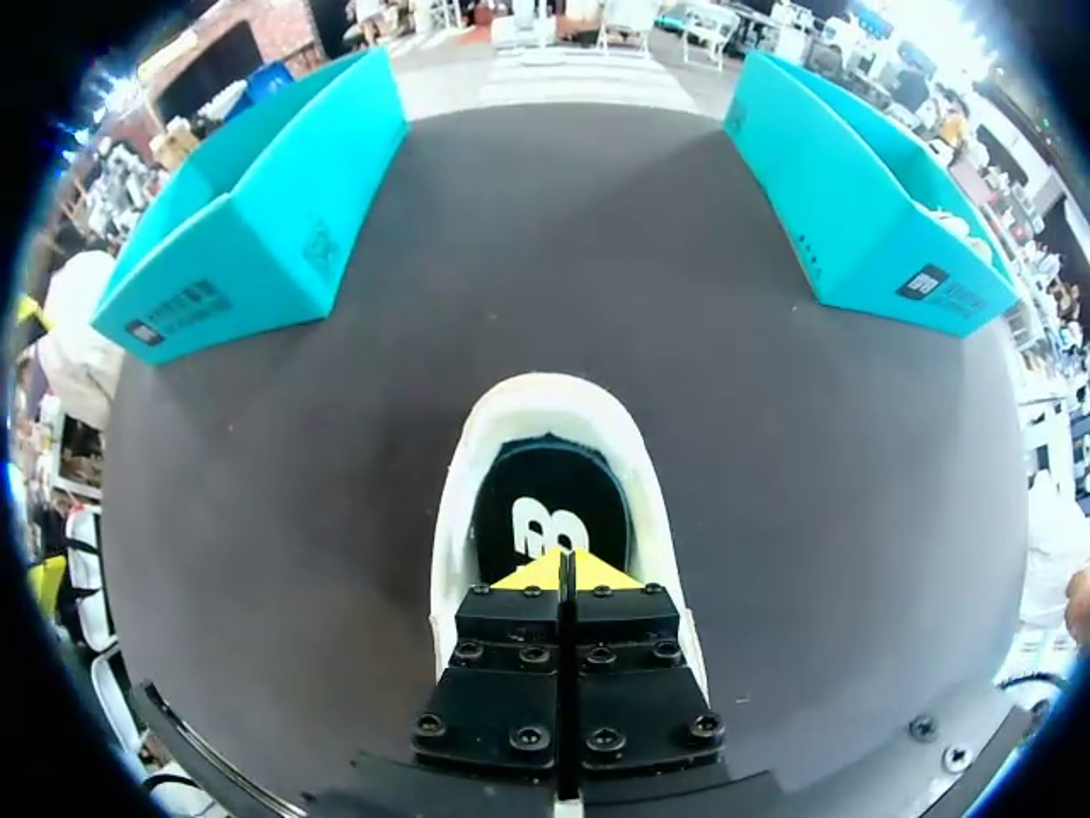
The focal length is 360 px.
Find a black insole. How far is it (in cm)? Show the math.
Position in the image: (542, 478)
Endpoints: (473, 513), (624, 499)
Span in the image = √((624 − 473)² + (513 − 499)²) = 152 px
Actual span ≈ 5.2 cm
Depth = focal length × actual span ÷ span in the image = 360 × 5.2 ÷ 152 = 12.3 cm
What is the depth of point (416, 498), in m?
0.20
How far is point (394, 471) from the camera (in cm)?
20.3
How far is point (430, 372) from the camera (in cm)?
22.1
